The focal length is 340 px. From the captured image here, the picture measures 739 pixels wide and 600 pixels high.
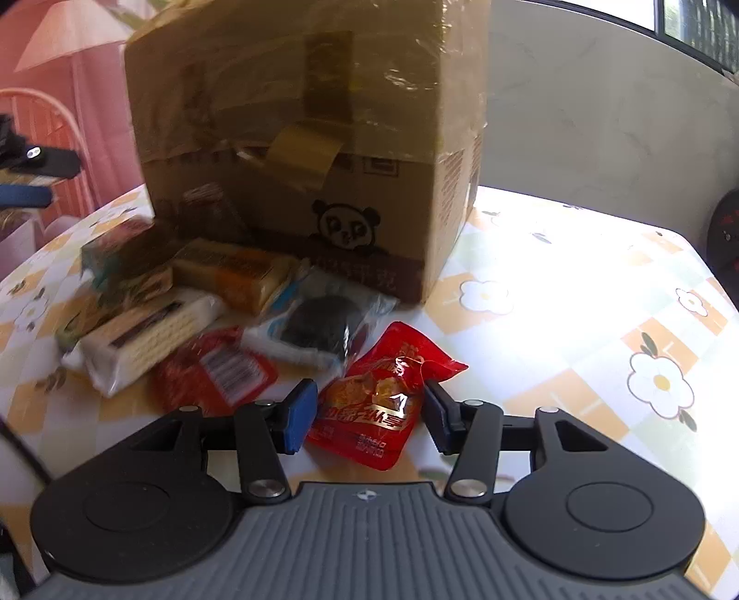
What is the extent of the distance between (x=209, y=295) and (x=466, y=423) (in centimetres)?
18.1

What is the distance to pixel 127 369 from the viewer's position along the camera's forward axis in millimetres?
146

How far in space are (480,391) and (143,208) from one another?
19.30 inches

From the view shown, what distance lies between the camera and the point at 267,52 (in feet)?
0.498

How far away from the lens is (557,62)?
922 mm

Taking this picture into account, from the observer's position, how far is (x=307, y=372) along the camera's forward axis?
0.177 m

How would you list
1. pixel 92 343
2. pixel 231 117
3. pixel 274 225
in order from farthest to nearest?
1. pixel 274 225
2. pixel 231 117
3. pixel 92 343

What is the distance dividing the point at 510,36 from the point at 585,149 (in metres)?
0.548

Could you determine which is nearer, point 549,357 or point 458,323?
point 549,357

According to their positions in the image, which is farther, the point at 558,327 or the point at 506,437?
the point at 558,327

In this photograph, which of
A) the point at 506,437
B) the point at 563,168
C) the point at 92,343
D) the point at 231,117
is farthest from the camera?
the point at 563,168

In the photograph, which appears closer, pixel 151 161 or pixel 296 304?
pixel 296 304

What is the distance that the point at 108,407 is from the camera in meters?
0.153

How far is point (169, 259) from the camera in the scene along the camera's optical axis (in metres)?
0.254

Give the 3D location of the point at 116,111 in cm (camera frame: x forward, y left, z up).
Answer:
(43.8, 47.1, 36.5)

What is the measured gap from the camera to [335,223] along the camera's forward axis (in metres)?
0.210

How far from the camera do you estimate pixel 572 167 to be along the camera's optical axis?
3.853ft

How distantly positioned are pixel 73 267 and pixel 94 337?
24.7cm

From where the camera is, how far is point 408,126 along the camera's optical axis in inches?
6.04

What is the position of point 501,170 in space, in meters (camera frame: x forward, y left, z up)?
(1.300, -0.569, 0.573)

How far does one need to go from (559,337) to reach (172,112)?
0.321 meters

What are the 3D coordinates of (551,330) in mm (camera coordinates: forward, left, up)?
(201, -120, -16)

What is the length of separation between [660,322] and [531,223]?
17.5cm
